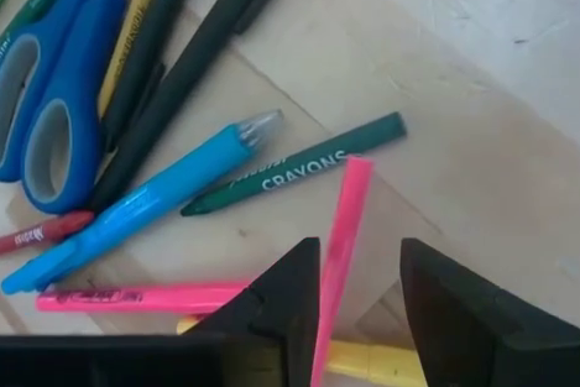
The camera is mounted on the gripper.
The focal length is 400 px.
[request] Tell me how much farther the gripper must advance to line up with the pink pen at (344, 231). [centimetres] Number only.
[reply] 1.5
